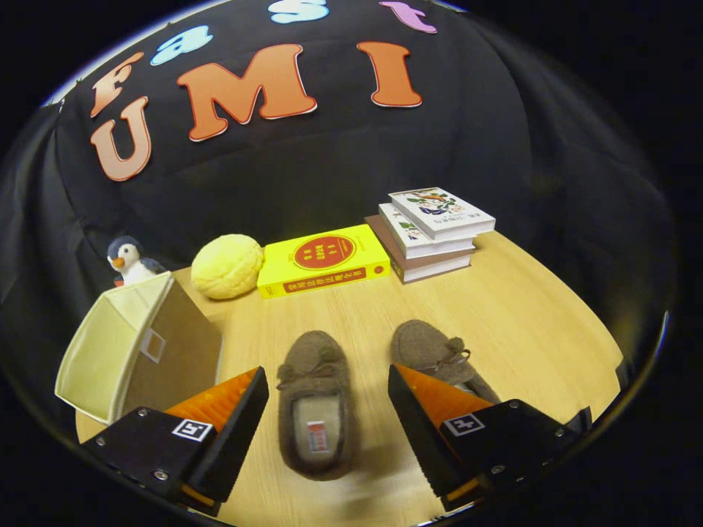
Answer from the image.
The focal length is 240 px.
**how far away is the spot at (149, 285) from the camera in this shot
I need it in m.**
0.261m

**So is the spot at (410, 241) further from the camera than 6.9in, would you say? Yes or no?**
yes

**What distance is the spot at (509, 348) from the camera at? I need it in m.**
0.273m

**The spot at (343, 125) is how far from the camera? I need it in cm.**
54.7cm

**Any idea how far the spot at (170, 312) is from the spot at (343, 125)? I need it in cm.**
62.4cm

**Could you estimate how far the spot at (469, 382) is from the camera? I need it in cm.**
19.1cm

